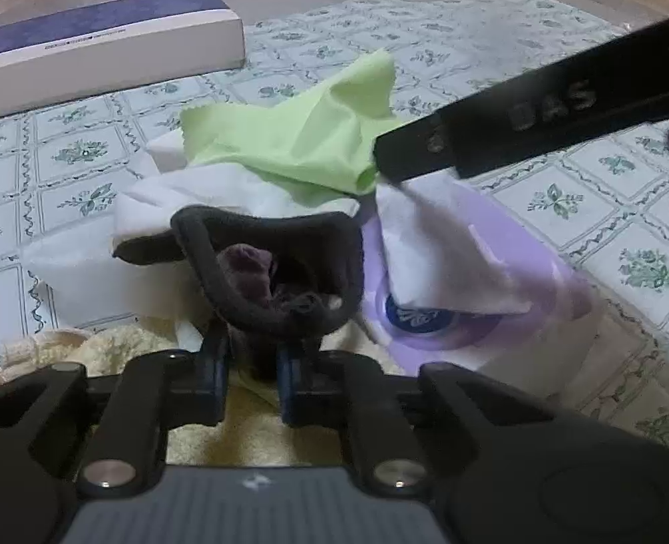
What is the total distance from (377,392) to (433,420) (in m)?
0.01

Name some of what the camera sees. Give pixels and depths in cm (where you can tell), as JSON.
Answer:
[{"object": "cream towel", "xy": [110, 349], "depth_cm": 15.4}, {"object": "dark sock", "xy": [269, 269]}, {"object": "purple tissue pack", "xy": [482, 309], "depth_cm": 16.7}]

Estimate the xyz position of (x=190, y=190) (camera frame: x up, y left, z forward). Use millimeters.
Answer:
(30, 53, 175)

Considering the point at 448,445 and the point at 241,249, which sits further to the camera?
the point at 241,249

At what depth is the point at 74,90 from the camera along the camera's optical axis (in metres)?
0.46

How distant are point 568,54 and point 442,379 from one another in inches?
27.50

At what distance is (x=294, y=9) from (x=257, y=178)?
2.091 feet

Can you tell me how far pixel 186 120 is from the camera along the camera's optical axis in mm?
228

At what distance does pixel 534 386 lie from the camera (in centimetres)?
19.2

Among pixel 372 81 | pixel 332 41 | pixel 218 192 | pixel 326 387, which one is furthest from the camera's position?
pixel 332 41

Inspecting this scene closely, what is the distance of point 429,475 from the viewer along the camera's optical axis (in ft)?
0.21

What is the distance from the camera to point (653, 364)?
233mm

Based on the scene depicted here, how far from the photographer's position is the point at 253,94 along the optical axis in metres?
0.46

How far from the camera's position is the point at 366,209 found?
0.656 feet

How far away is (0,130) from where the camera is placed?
1.387 feet

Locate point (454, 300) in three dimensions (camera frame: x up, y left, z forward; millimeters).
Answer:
(-10, -41, 167)

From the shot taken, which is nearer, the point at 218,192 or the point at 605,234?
the point at 218,192
